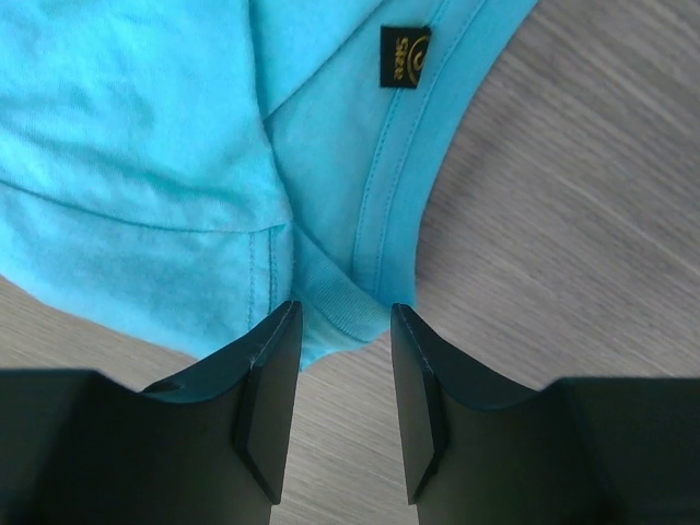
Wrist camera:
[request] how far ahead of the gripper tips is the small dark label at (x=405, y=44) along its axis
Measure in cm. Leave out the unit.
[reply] 4
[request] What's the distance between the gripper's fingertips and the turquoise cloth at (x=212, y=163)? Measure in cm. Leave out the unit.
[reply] 6
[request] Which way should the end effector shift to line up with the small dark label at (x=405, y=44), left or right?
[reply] right
